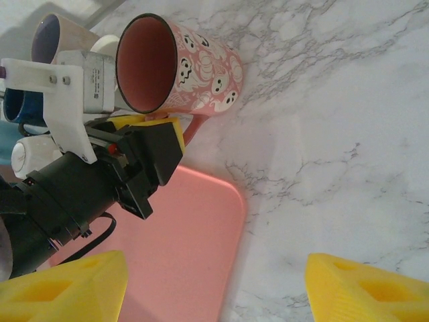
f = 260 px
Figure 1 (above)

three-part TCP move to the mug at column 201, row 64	1.5 cm left, 5.3 cm up, 18.7 cm forward
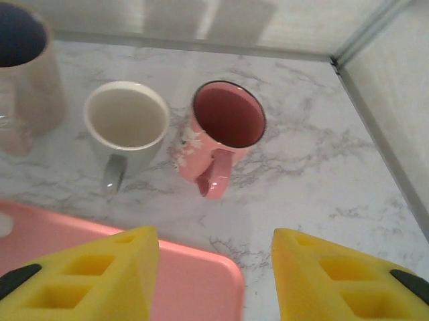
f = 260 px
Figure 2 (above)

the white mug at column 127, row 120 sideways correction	10.1 cm left
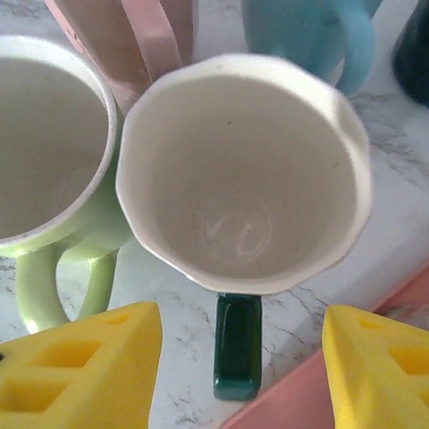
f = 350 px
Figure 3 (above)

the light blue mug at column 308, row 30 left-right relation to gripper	right
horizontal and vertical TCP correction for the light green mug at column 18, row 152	11.2 cm left, 1.5 cm up
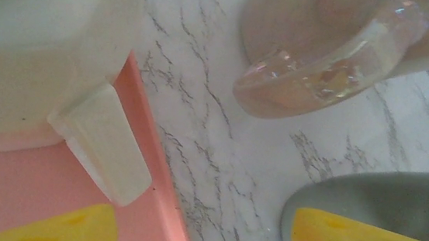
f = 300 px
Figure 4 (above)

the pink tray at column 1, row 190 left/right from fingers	9.0 cm left
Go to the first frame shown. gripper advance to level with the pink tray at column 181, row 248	19.9 cm
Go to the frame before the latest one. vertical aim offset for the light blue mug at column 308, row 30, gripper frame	6.6 cm up
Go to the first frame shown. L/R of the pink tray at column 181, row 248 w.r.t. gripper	left
